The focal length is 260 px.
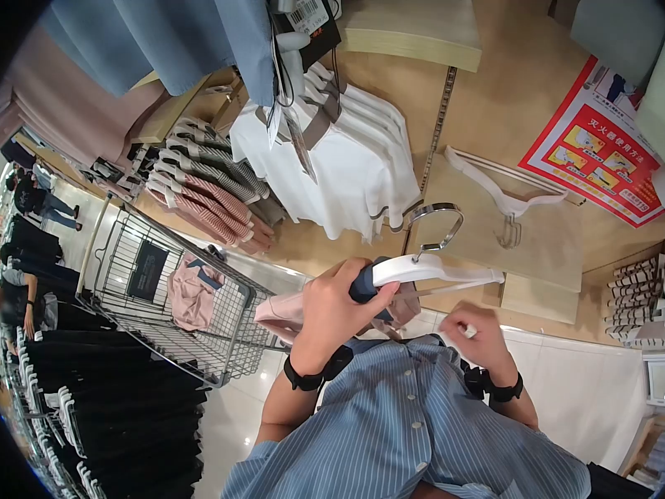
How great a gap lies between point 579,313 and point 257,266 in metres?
2.173

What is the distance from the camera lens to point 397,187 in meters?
0.601

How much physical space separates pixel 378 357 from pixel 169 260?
3.626ft

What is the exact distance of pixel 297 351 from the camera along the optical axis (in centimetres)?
30.9

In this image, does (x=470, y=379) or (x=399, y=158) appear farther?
(x=399, y=158)

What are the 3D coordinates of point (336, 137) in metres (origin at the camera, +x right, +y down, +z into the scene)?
(0.006, -0.228, 0.487)

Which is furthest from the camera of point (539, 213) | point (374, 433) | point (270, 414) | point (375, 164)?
point (539, 213)

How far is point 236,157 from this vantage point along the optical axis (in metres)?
0.749

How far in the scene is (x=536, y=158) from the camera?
1.769 ft

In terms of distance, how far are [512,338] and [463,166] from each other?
120.0 cm

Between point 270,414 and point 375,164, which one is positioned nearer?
point 270,414

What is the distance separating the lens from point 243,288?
732 millimetres

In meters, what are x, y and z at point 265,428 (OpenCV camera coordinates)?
(-0.112, 0.281, 0.324)

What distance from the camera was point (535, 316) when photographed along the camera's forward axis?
1.070m

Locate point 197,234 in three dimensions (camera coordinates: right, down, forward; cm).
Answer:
(-104.3, -11.0, 178.1)

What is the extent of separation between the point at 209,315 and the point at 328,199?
79.6cm

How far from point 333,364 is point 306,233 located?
1.230 meters

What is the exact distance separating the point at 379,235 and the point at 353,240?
253mm

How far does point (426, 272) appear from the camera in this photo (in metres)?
0.298

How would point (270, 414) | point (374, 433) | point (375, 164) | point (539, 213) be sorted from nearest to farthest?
point (374, 433) < point (270, 414) < point (375, 164) < point (539, 213)

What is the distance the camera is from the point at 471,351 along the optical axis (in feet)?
0.911

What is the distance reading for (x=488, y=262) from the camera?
58.7cm

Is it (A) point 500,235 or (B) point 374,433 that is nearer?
(B) point 374,433
